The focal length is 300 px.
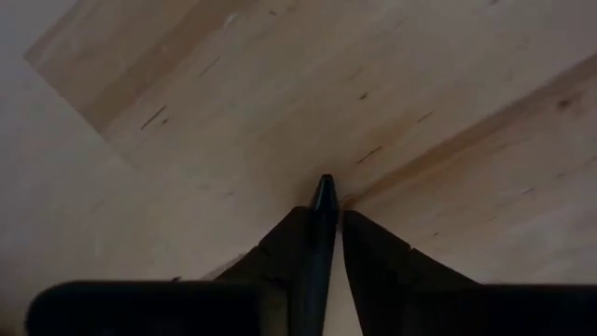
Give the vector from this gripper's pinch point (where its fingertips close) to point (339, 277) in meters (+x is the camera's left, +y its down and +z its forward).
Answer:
(-0.005, 0.022, 0.005)

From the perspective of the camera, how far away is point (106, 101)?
86 mm

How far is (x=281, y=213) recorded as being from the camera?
102 millimetres

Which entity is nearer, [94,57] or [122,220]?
[94,57]

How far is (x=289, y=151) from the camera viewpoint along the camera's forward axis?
3.65 inches

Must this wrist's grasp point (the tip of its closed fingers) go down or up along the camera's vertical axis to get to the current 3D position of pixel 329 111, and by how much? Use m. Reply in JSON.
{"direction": "up", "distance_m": 0.036}

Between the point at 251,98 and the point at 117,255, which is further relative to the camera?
the point at 117,255

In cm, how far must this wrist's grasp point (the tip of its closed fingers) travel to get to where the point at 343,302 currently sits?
3.6

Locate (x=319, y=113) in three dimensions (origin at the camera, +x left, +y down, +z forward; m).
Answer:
(-0.005, -0.017, 0.087)

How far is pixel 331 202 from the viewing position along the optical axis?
97 millimetres

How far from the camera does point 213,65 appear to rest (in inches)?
3.23

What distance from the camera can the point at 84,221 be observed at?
0.343 feet

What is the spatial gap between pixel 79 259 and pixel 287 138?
0.092m

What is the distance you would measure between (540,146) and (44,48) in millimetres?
145

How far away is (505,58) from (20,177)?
15.1cm

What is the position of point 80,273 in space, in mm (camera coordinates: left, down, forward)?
(84, 39, 115)

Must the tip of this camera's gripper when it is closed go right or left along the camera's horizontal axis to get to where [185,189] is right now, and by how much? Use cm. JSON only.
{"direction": "left", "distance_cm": 4.8}

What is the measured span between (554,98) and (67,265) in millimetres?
172

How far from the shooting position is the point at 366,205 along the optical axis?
0.101m

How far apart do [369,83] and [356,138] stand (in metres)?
0.016

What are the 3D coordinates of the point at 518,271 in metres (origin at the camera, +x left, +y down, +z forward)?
(-0.082, 0.038, 0.113)

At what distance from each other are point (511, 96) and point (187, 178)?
0.100 meters

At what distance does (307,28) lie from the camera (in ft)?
0.255

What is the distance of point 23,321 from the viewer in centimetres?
12.6

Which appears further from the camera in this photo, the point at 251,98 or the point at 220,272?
the point at 220,272
